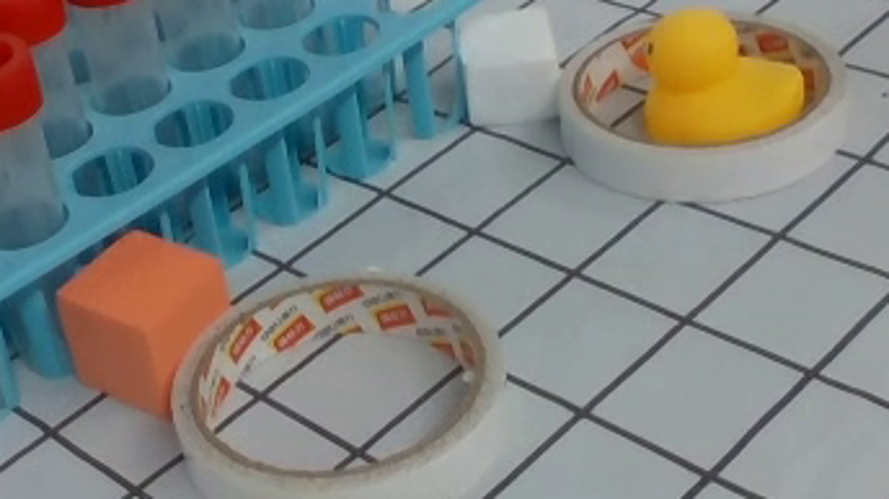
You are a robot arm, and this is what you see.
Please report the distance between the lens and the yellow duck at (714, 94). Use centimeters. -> 50.4 cm.
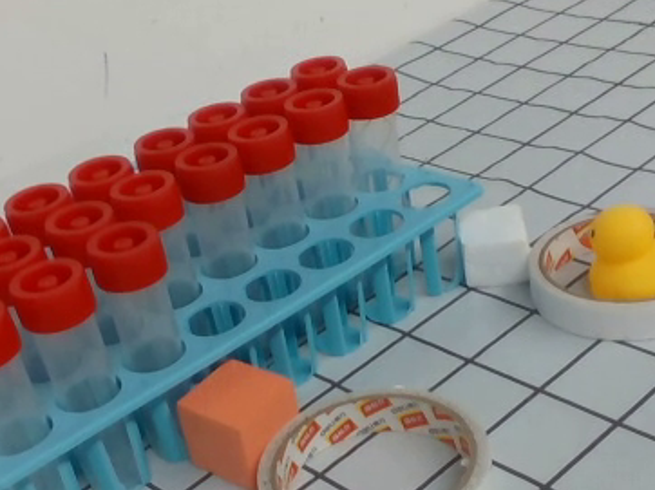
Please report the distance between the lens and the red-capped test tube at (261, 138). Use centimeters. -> 47.9 cm.
